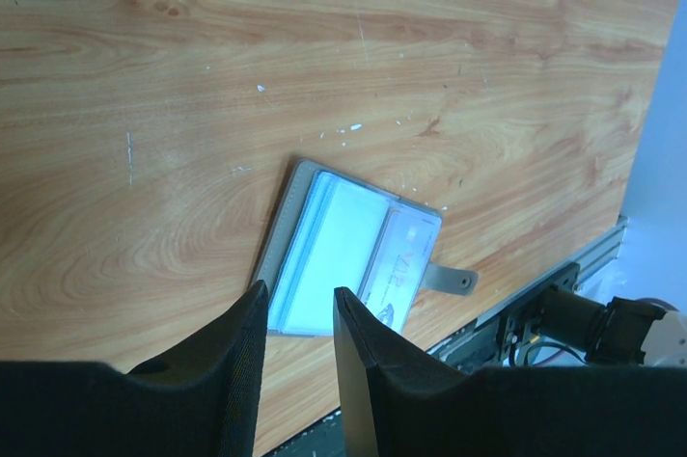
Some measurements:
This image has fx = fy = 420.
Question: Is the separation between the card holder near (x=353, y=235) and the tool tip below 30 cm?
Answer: Yes

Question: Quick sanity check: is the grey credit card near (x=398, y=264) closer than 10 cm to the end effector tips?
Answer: No

